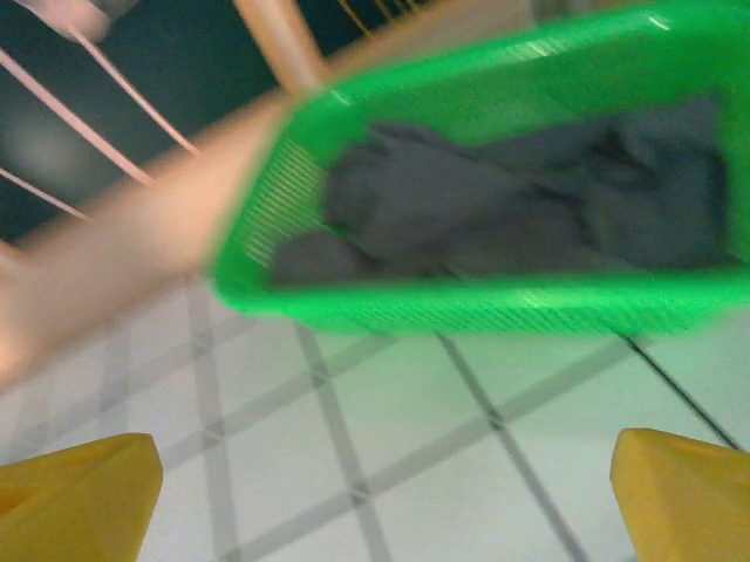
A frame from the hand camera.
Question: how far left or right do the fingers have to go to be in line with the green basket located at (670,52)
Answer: right 21.5 cm

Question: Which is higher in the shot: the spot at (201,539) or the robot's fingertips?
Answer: the robot's fingertips

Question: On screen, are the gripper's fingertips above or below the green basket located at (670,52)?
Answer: below

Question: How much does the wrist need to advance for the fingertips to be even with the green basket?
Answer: 31.1 cm

